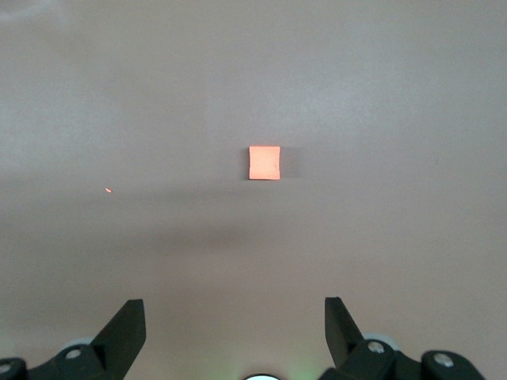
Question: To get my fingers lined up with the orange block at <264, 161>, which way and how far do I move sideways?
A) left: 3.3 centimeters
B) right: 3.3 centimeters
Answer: B

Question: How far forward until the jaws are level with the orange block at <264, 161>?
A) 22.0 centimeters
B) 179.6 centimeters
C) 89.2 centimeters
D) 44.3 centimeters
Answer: D

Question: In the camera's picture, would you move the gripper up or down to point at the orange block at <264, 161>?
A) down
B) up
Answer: B

